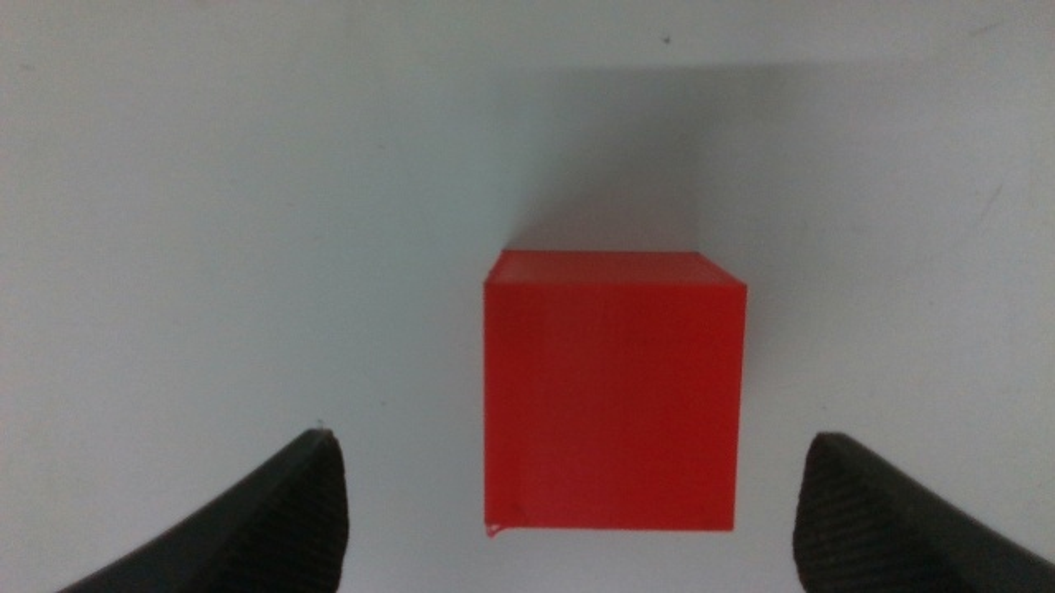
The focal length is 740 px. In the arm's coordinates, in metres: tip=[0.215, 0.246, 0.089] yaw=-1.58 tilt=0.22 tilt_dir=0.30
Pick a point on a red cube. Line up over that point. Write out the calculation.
Red cube: at (610, 392)
Going straight down, the gripper lands at: (571, 432)
Gap right in the image: about 0.008 m
Gap up in the image: about 0.008 m
Image right, in the arm's axes = (cos(yaw), sin(yaw)) = (cos(-1.58), sin(-1.58)) = (-0.009, -1.000)
Image up, in the arm's axes = (-sin(yaw), cos(yaw)) = (1.000, -0.009)
Move = gap right * image right + gap up * image up = 0.008 * (-0.009, -1.000) + 0.008 * (1.000, -0.009) = (0.008, -0.008) m
Goal = tip + move = (0.215, 0.246) + (0.008, -0.008) = (0.223, 0.238) m
Distance to move = sqrt(0.008^2 + (-0.008)^2) = 0.011 m
Lined up to begin with (within 0.02 m)? 0.011 < 0.02, so yes
